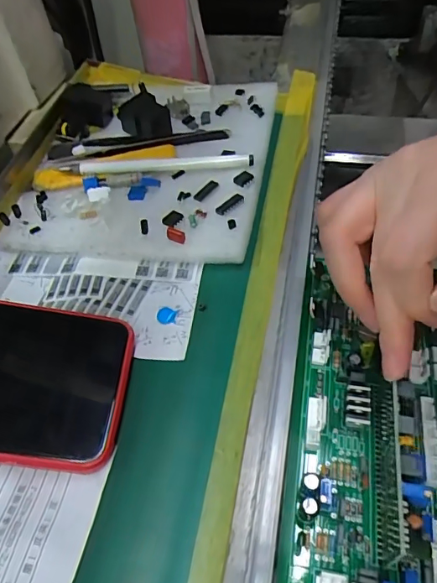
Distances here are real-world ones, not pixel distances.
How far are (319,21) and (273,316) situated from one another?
1.175 ft

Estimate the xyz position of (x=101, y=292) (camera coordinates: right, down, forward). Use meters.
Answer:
(-0.067, 0.000, 0.268)

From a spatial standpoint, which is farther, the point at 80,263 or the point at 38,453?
the point at 80,263

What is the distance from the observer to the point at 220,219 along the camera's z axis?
27.9cm

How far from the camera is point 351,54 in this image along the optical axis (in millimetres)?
590

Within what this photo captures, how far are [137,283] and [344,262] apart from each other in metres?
0.125

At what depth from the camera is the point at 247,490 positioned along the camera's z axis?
0.645 feet

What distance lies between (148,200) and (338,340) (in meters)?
0.148

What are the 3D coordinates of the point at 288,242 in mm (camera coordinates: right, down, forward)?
(42, -30, 285)

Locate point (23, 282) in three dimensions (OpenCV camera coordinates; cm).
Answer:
(-12.0, -0.6, 28.6)

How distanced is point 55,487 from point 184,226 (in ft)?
0.508

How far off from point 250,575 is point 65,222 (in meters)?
0.220

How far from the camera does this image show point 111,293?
26.7 cm

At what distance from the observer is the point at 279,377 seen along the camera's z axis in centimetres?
23.3

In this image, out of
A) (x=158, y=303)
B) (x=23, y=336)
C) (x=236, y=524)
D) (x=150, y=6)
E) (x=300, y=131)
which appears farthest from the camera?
(x=150, y=6)

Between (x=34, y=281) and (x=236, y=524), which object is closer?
(x=236, y=524)

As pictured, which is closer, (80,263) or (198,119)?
(80,263)

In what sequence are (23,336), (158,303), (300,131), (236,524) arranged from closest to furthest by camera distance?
(236,524) → (23,336) → (158,303) → (300,131)

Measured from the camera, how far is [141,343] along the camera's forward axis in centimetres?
24.8

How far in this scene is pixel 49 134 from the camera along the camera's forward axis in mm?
340

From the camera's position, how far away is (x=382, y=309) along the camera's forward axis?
192mm

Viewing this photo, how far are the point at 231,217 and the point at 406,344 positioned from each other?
0.428ft

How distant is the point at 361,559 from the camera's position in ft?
0.614
